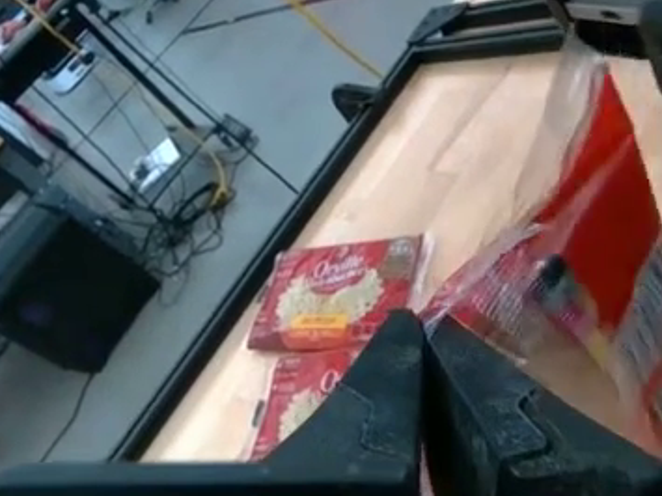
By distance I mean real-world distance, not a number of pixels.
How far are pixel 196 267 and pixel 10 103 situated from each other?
108.3cm

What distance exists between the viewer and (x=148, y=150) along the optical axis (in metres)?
3.369

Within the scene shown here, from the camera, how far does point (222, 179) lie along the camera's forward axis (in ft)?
9.543

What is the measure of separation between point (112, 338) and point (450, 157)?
90.77 inches

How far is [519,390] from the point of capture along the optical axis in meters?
0.072

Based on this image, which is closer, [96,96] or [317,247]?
[317,247]

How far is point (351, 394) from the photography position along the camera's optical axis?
0.073 m

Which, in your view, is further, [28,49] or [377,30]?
[377,30]

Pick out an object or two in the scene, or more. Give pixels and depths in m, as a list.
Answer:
- popcorn bag (618, 276): 0.129 m

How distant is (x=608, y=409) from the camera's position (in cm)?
13.2

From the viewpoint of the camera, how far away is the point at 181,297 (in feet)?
8.234

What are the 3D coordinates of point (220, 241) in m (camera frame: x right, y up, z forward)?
(-0.460, 0.029, 2.594)

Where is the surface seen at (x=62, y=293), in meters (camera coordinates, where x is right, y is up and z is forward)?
(-1.048, -0.178, 2.438)

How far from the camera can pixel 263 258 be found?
0.624 metres

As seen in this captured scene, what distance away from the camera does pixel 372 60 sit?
276.6 centimetres

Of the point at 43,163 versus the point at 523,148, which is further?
the point at 43,163

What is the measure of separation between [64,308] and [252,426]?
2182 mm

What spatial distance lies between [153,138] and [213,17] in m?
1.806
